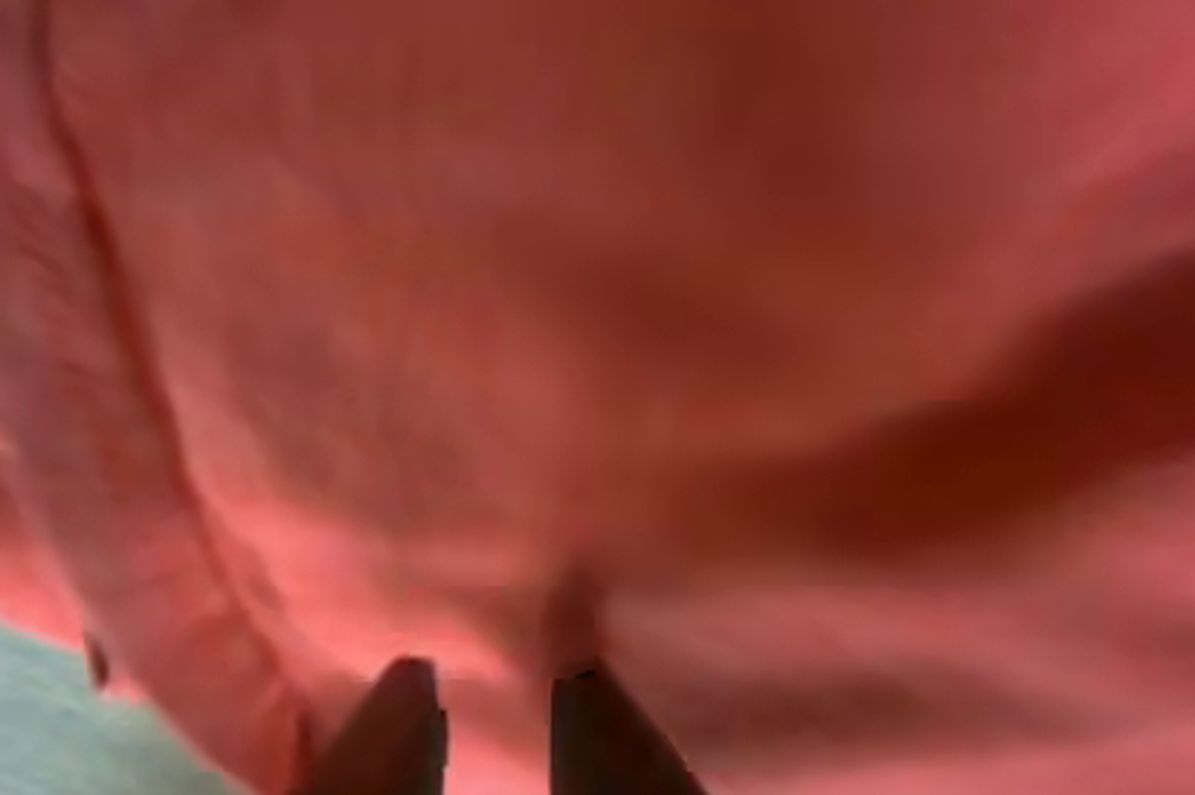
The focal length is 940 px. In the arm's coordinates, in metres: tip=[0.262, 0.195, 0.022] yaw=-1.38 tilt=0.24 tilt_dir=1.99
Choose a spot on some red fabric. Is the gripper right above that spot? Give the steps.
Red fabric: at (735, 224)
Where the gripper would land: (512, 642)
Gap right in the image ≈ 0.018 m
Gap up in the image ≈ 0.051 m
Image right, in the arm's axes = (cos(yaw), sin(yaw)) = (cos(-1.38), sin(-1.38)) = (0.190, -0.982)
Image up, in the arm's axes = (-sin(yaw), cos(yaw)) = (0.982, 0.190)
Move = gap right × image right + gap up × image up = 0.018 × (0.190, -0.982) + 0.051 × (0.982, 0.190) = (0.054, -0.008) m
New position = tip + move = (0.262, 0.195) + (0.054, -0.008) = (0.316, 0.187) m
Distance to move = √(0.054² + (-0.008)²) = 0.055 m
Lined up (within 0.02 m)? 0.055 ≥ 0.02, so no
